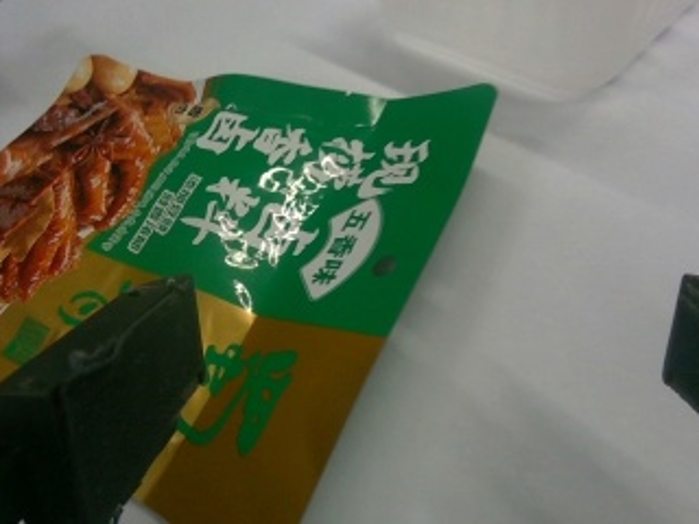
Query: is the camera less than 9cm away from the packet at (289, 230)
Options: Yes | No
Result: No
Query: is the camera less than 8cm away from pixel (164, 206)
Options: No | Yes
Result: No
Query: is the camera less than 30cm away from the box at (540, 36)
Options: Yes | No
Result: Yes
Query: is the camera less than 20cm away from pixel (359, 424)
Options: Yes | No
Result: Yes
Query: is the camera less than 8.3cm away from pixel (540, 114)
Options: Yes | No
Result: No
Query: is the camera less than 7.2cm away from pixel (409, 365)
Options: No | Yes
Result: No
